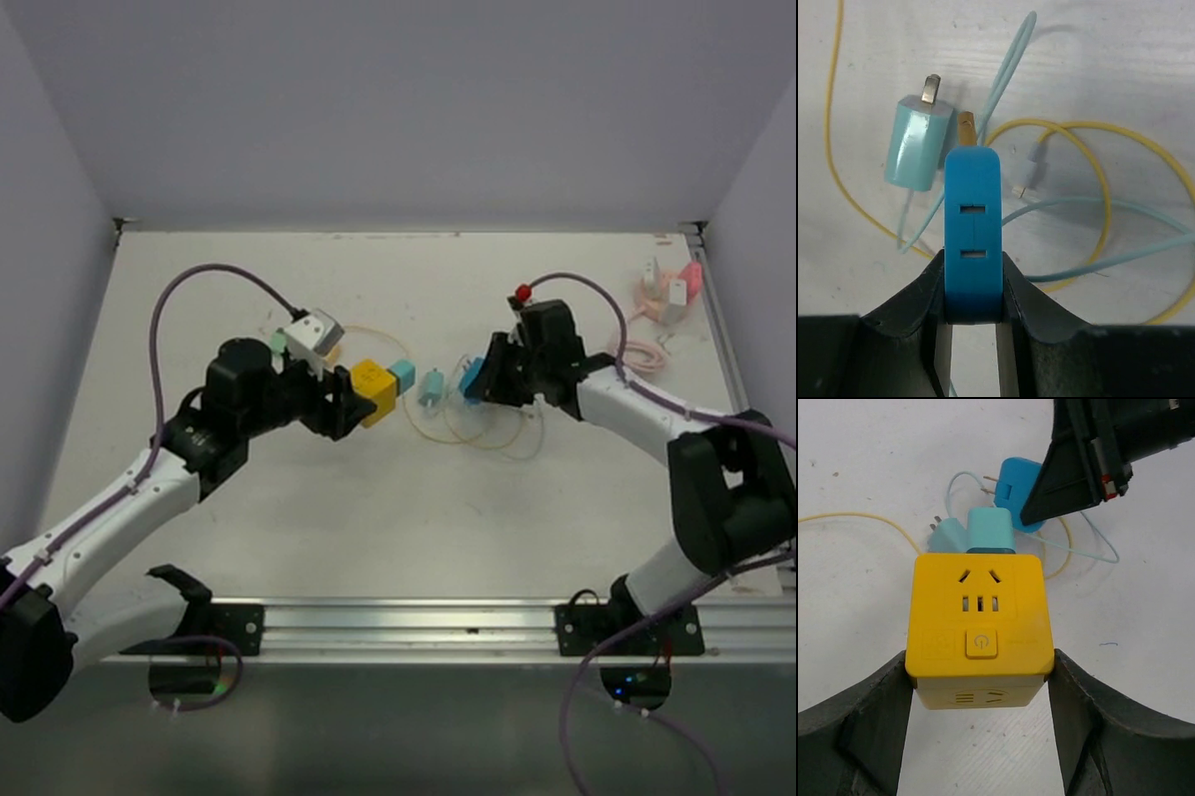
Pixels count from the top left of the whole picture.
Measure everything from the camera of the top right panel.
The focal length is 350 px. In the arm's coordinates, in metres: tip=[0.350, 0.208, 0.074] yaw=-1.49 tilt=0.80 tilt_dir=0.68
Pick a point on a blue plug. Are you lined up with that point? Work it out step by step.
Blue plug: pixel (972, 221)
Spot straight below the gripper: (1029, 226)
Error right in the image: about 0.023 m (measured in the arm's xy plane; from this camera angle, the point appears left of the landing spot)
Error up in the image: about 0.029 m
Image right, in the arm's axes = (cos(yaw), sin(yaw)) = (cos(-1.49), sin(-1.49)) = (0.081, -0.997)
Image up, in the arm's axes = (-sin(yaw), cos(yaw)) = (0.997, 0.081)
Move = error right * image right + error up * image up = 0.023 * (0.081, -0.997) + 0.029 * (0.997, 0.081) = (0.031, -0.021) m
Goal = tip + move = (0.350, 0.208) + (0.031, -0.021) = (0.381, 0.187) m
Length of the move = sqrt(0.031^2 + (-0.021)^2) = 0.037 m
Lined up (within 0.02 m)? 0.037 >= 0.02, so no
